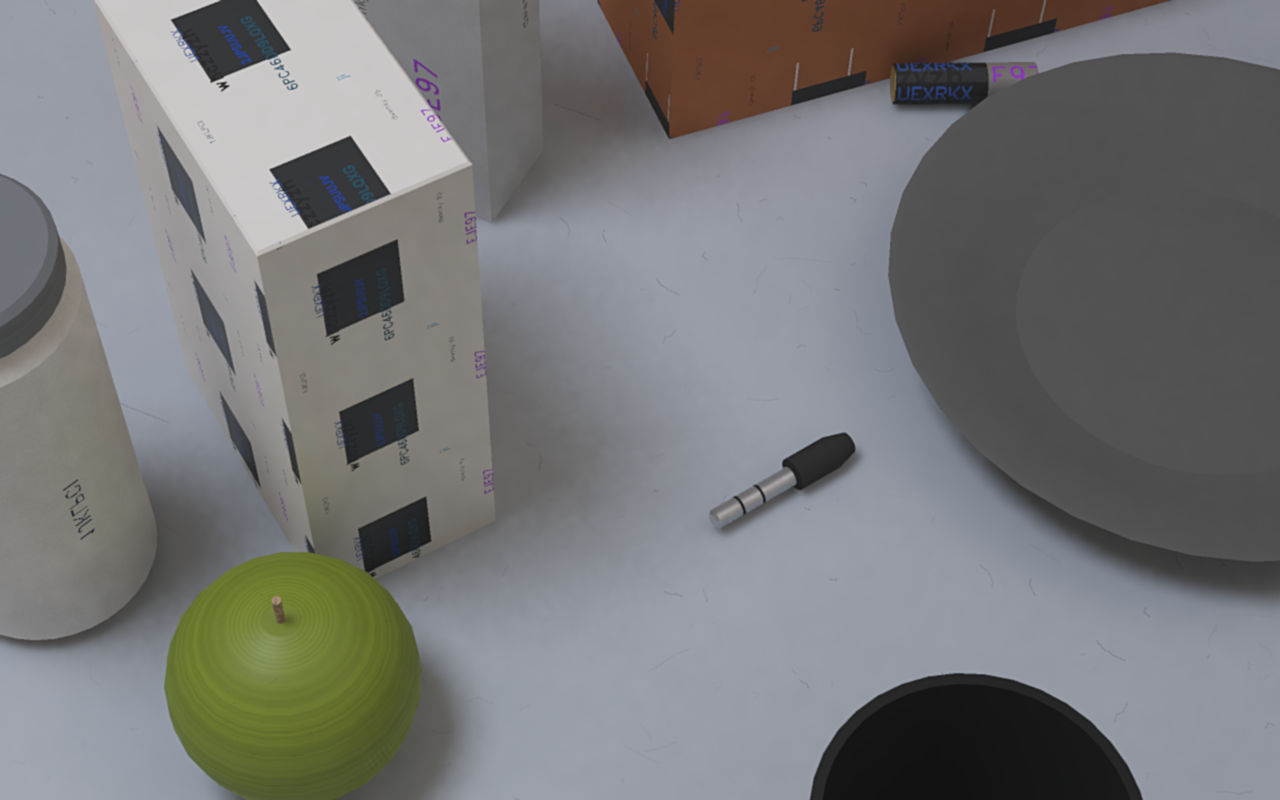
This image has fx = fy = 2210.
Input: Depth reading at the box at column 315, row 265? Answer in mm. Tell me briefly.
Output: Around 534 mm.
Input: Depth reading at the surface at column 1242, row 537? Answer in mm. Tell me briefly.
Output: Around 650 mm.
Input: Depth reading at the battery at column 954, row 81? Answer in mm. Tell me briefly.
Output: Around 764 mm.
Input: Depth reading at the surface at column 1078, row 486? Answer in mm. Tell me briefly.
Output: Around 661 mm.
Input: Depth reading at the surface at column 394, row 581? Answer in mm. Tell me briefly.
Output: Around 659 mm.
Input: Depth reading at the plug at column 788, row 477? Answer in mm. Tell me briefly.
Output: Around 673 mm.
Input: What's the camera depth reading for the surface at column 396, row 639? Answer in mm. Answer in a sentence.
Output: Its depth is about 591 mm.
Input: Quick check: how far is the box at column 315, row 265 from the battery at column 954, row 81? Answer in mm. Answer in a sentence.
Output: They're about 306 mm apart.
